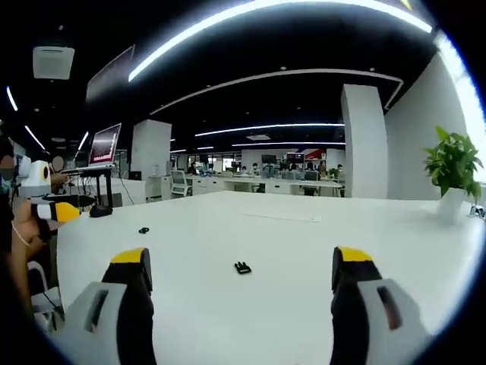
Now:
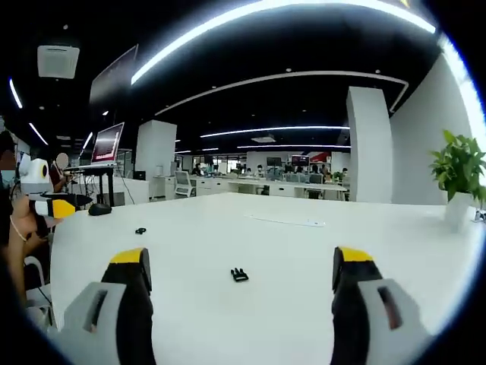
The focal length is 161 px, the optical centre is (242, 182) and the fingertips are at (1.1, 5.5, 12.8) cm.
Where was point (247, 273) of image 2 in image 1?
[249, 265]
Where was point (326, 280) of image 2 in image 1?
[327, 278]
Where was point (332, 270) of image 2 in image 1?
[331, 270]
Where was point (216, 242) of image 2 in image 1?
[216, 239]
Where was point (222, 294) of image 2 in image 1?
[226, 286]
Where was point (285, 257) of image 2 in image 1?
[284, 251]
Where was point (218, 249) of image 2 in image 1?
[219, 245]
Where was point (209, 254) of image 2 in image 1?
[211, 250]
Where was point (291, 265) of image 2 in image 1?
[291, 258]
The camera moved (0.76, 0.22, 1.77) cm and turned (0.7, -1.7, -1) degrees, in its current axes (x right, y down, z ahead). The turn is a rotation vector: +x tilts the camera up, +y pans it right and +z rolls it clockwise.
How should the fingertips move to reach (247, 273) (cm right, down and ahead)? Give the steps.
Same point in image 1: (249, 265)
Lens distortion: too large to triangulate
Depth ≈ 21.7 cm
Right of the camera ≈ 0.7 cm
Down from the camera ≈ 13.9 cm
From the fingertips = (right, down, depth) - fingertips = (0.7, 13.9, 21.7) - (1.1, 5.5, 12.8) = (-0.4, 8.4, 8.9) cm
Would the fingertips close on that exact spot? no
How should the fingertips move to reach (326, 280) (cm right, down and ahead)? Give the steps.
Same point in image 1: (327, 278)
Lens distortion: too large to triangulate
Depth ≈ 17.8 cm
Right of the camera ≈ 12.4 cm
Down from the camera ≈ 14.5 cm
From the fingertips = (right, down, depth) - fingertips = (12.4, 14.5, 17.8) - (1.1, 5.5, 12.8) = (11.3, 9.0, 5.0) cm
Would the fingertips close on that exact spot? no
